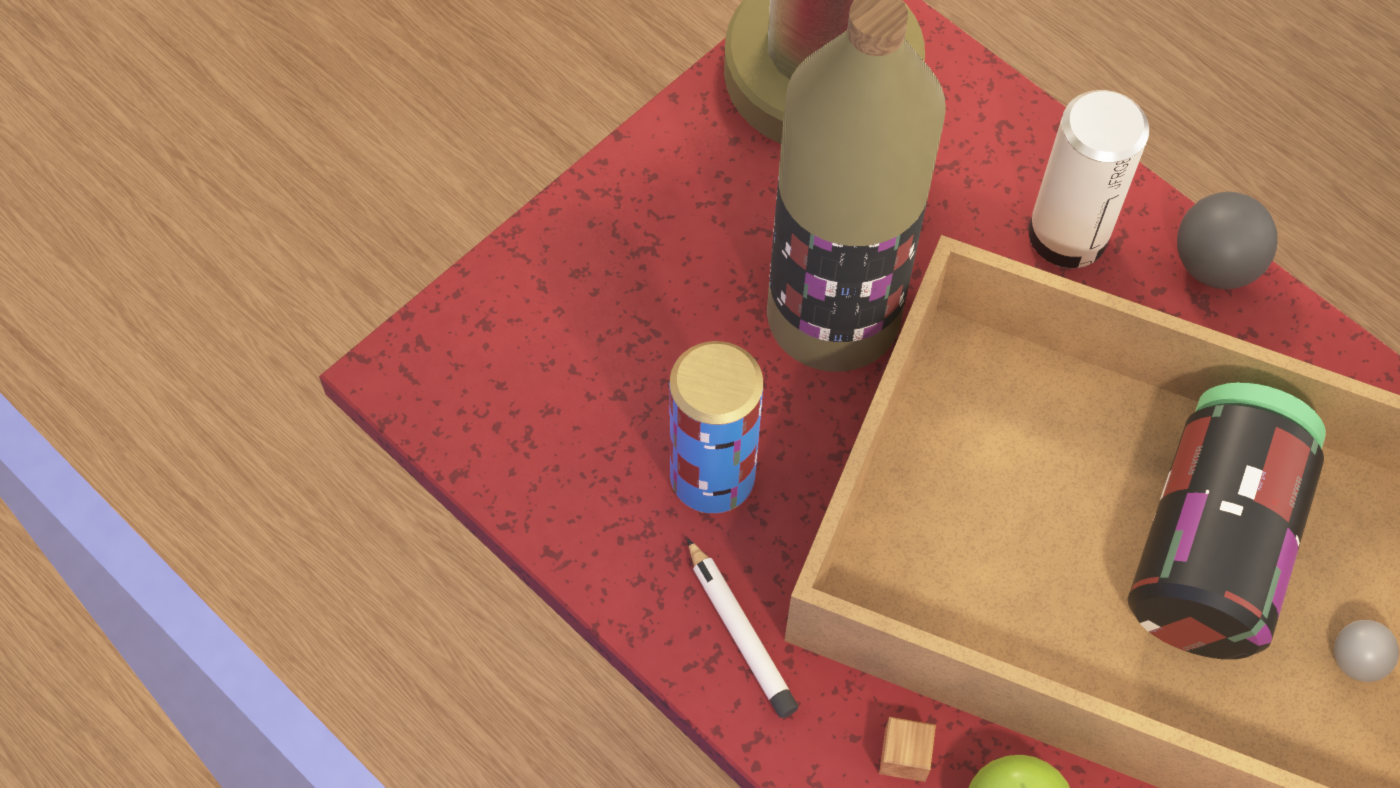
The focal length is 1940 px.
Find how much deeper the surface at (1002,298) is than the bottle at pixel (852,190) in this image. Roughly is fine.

166 mm

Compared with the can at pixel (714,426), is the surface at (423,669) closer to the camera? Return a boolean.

False

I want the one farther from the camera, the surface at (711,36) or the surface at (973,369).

The surface at (711,36)

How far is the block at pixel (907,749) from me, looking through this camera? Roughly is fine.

1107 mm

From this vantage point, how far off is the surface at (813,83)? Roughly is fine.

1035 mm

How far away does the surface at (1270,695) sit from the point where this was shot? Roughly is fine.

1149 mm

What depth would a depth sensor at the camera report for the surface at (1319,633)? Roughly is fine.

1167 mm

